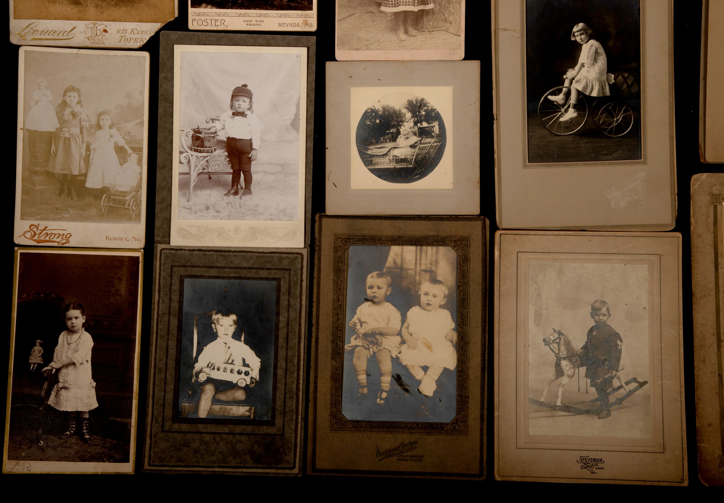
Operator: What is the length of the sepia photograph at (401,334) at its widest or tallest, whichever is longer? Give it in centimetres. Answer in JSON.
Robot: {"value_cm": 14}
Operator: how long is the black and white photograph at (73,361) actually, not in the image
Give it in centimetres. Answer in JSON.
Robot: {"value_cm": 18}
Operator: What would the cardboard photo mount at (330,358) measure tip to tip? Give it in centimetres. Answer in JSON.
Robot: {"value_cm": 21}
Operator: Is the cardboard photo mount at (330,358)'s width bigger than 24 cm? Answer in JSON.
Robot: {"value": false}
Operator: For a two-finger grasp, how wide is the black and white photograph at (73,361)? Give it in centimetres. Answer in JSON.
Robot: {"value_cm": 11}
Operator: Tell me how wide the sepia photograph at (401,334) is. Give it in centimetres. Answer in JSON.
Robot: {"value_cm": 9}
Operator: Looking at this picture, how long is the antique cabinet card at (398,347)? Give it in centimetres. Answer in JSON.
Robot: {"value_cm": 21}
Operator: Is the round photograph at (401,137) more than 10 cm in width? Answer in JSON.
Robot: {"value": false}
